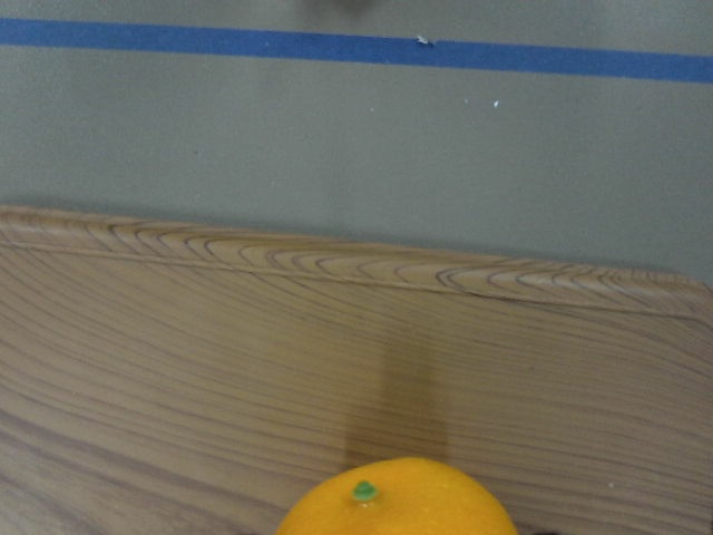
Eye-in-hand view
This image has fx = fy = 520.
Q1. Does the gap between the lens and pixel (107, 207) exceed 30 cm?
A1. no

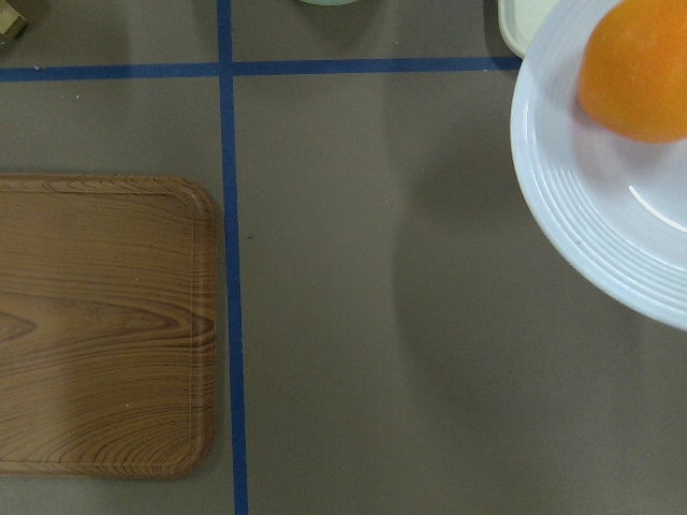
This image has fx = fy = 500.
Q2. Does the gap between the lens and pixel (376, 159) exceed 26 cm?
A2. yes

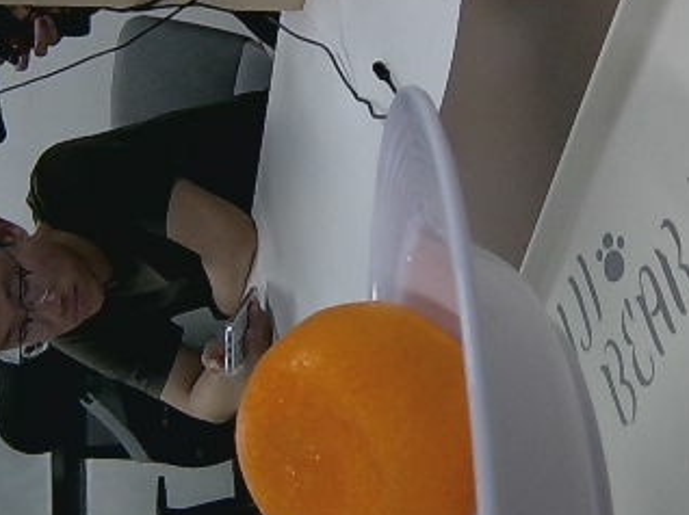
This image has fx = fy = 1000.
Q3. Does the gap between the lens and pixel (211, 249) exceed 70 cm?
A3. yes

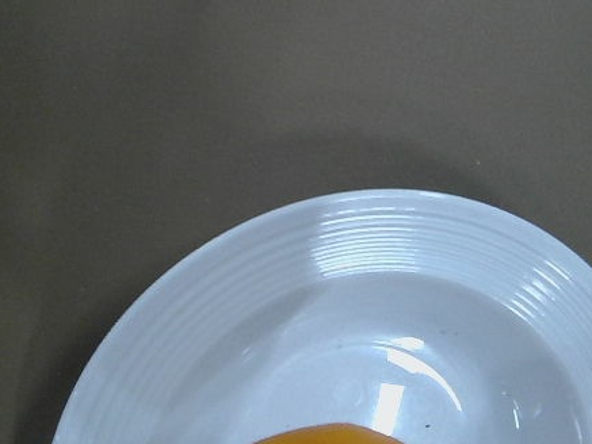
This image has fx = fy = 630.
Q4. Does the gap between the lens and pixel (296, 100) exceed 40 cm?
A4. no

